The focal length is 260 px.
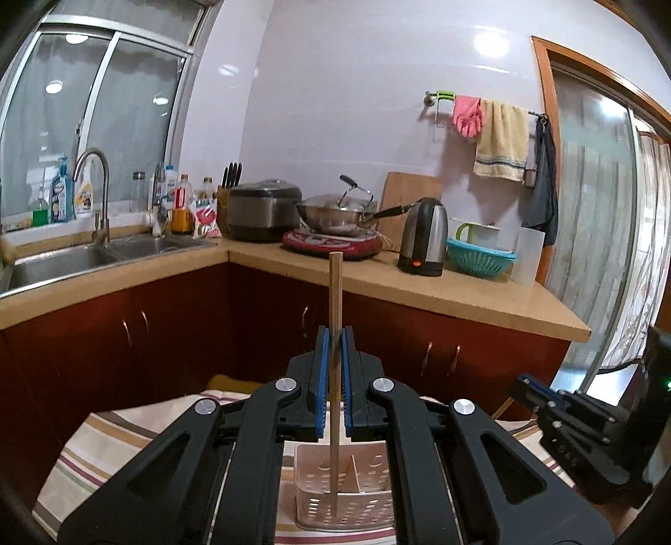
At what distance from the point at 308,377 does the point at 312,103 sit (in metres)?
1.49

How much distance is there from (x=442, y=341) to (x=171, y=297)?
75.8cm

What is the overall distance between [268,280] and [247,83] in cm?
142.1

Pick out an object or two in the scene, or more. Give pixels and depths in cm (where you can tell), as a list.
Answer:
- white perforated utensil basket (369, 509)
- sink (84, 256)
- striped tablecloth (109, 440)
- wooden chopstick (334, 294): 11.4 cm

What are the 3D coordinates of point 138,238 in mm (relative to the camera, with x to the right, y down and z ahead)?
(-826, -135, 847)

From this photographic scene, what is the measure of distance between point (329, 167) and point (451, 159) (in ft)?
1.96

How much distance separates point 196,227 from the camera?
961mm

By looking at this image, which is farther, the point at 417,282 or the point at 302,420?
the point at 417,282

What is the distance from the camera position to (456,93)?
90.5 centimetres

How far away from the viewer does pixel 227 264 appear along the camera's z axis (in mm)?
846

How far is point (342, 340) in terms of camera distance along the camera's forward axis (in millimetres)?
112

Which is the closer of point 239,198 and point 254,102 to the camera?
point 239,198

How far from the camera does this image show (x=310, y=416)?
0.221 feet

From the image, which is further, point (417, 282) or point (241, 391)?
point (417, 282)

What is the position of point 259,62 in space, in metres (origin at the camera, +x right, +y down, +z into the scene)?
(-0.521, -1.431, 1.285)

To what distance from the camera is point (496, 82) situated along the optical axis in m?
0.80

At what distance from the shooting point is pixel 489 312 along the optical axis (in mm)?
531

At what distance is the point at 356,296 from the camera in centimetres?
67.4
